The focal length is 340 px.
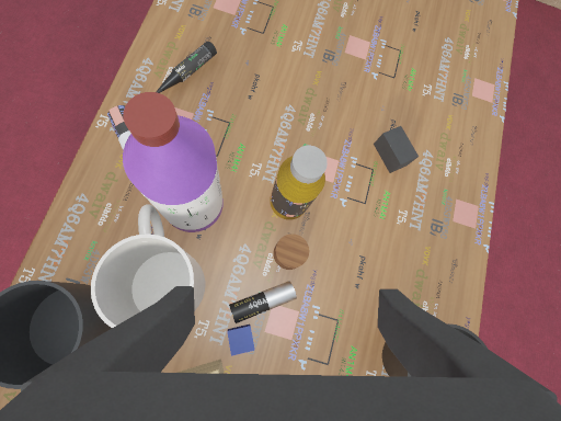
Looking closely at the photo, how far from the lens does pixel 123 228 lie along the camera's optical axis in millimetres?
374

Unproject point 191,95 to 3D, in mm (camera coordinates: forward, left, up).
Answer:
(423, 112, 144)

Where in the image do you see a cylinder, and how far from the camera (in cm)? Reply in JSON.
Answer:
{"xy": [290, 251], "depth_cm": 36.3}

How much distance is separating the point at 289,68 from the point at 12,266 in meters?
0.98

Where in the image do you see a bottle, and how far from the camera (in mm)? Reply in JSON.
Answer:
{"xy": [172, 162], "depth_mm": 227}

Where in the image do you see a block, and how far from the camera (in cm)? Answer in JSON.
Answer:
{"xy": [240, 340], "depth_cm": 33.8}

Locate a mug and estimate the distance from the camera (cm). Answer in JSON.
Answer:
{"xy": [142, 272], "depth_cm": 36.1}

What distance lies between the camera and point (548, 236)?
1.18 meters

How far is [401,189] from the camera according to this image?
42.7cm

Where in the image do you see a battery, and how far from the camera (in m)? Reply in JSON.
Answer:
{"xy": [262, 302], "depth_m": 0.352}

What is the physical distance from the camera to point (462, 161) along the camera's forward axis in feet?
1.47

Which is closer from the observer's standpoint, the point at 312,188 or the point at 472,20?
the point at 312,188

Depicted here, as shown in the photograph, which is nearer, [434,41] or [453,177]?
[453,177]

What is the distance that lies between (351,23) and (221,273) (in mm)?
390

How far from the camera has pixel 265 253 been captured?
0.39m

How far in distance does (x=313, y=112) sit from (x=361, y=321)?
264mm

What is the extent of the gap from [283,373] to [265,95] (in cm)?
33.1

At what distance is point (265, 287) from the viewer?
37.7 cm

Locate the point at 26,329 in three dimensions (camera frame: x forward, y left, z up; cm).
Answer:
(33.1, 24.9, -11.7)

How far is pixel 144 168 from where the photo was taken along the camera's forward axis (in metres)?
0.23

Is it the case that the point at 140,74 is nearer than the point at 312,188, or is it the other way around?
the point at 312,188

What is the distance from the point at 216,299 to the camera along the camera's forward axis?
36.8cm
